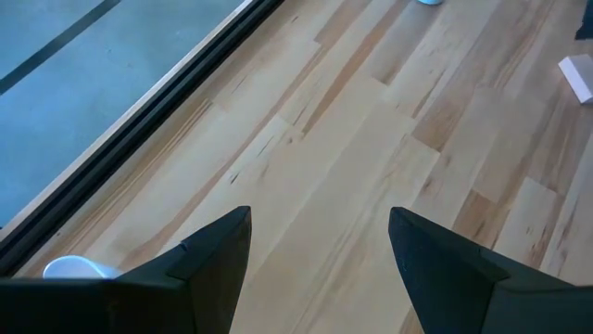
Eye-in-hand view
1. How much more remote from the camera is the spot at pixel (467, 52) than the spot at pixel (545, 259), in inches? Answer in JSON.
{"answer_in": 3.6}
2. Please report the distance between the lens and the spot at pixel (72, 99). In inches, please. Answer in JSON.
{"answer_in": 53.1}
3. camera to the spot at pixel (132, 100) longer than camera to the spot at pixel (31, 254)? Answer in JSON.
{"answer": true}
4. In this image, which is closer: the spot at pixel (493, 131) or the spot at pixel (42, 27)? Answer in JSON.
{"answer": "spot at pixel (493, 131)"}
